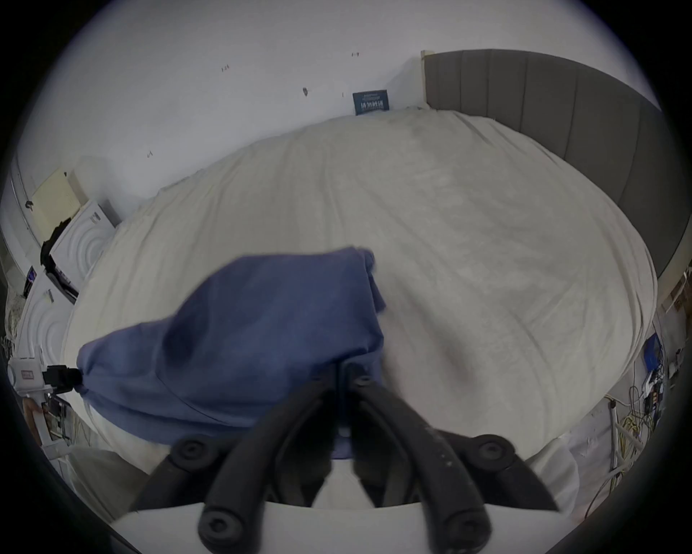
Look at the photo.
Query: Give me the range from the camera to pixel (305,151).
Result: About 44.9 cm.
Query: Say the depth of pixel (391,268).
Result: About 19.6 cm.
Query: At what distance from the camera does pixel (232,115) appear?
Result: About 71.3 cm.
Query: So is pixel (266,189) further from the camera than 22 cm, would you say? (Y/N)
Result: Y.
